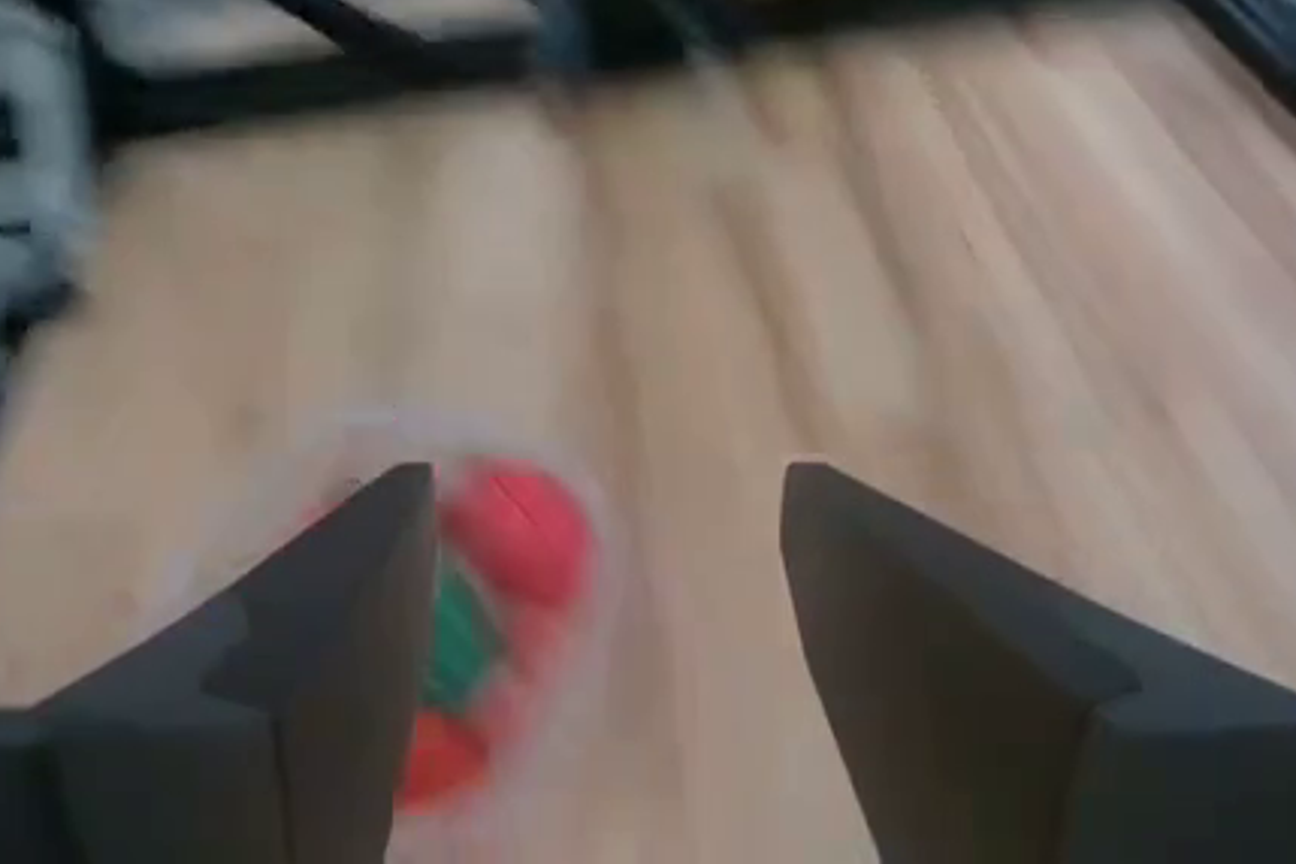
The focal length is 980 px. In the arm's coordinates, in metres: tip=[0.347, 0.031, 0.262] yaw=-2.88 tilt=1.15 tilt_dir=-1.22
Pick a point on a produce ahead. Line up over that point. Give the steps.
Produce ahead: pixel (484, 569)
Spot straight below the gripper: below the picture
Offset right in the picture: about -0.074 m
Offset up in the picture: about 0.133 m
Picture right, in the arm's axes = (cos(yaw), sin(yaw)) = (cos(-2.88), sin(-2.88)) = (-0.966, -0.259)
Picture up, in the arm's axes = (-sin(yaw), cos(yaw)) = (0.259, -0.966)
Move = offset right * picture right + offset up * picture up = -0.074 * (-0.966, -0.259) + 0.133 * (0.259, -0.966) = (0.106, -0.109) m
New position = tip + move = (0.347, 0.031) + (0.106, -0.109) = (0.453, -0.078) m
Length of the move = sqrt(0.106^2 + (-0.109)^2) = 0.152 m
Already lined up (within 0.02 m)? 0.152 >= 0.02, so no
